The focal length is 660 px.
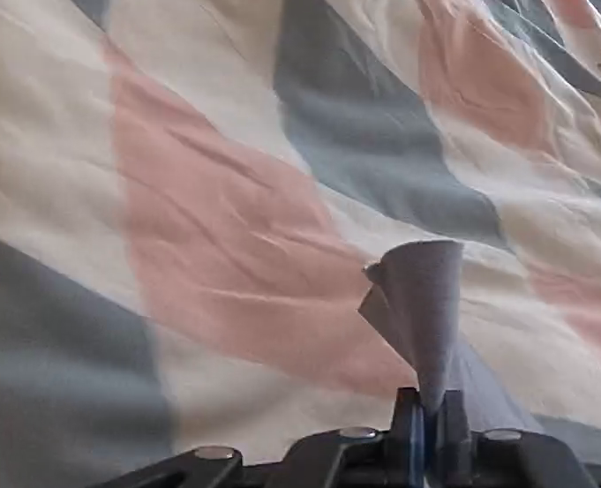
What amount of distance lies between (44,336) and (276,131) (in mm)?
137

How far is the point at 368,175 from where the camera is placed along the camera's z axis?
305mm

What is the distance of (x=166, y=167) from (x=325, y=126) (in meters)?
0.092

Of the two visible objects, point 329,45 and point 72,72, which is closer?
point 72,72

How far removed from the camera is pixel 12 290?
203mm

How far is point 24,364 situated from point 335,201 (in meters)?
0.151

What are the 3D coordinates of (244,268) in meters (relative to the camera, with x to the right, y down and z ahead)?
(-0.022, 0.009, 0.249)

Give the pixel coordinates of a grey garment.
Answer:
(424, 316)

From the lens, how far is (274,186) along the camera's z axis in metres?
0.274

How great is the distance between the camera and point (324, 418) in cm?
23.6

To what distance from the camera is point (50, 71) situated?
0.226 metres

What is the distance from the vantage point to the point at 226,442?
0.714 feet

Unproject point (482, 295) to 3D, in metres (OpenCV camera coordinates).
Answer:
(0.081, 0.023, 0.287)

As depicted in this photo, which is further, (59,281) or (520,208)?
(520,208)

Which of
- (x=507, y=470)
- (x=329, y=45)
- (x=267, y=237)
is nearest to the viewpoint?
(x=507, y=470)

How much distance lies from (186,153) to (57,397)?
0.347ft

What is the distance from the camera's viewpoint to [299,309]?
25.3cm

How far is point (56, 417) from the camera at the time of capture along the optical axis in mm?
195
